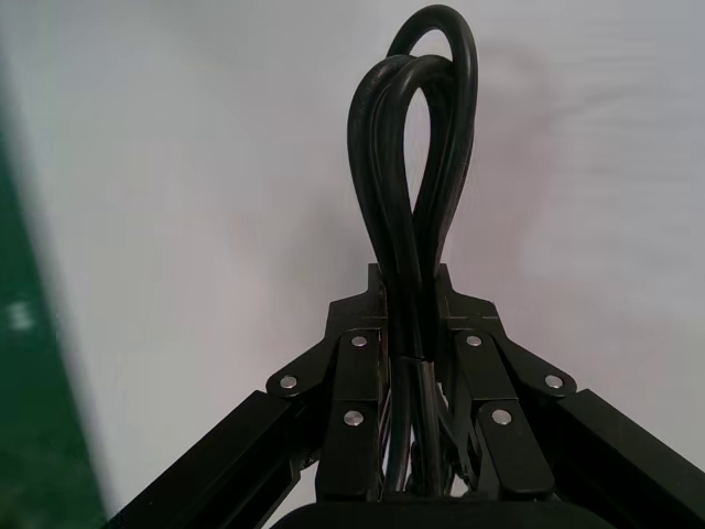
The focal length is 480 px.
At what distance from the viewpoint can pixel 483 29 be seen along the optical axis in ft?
0.60

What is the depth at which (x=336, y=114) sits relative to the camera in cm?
21.8

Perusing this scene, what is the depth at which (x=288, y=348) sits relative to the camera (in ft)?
0.85

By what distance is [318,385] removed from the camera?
10.7cm

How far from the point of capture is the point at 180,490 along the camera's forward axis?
0.08m

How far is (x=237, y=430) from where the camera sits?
94 mm

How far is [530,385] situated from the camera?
0.10m

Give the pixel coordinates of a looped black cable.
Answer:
(411, 132)
